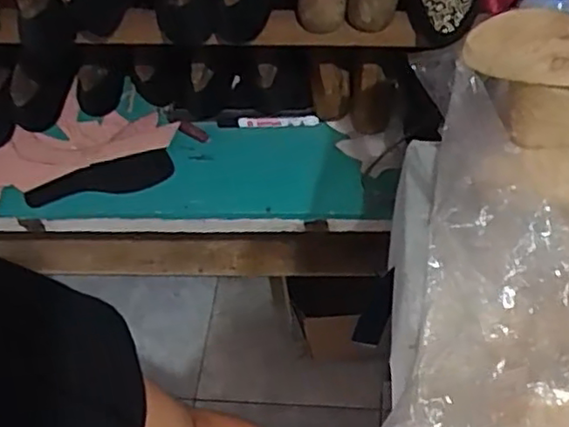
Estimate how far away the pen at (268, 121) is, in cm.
96.5
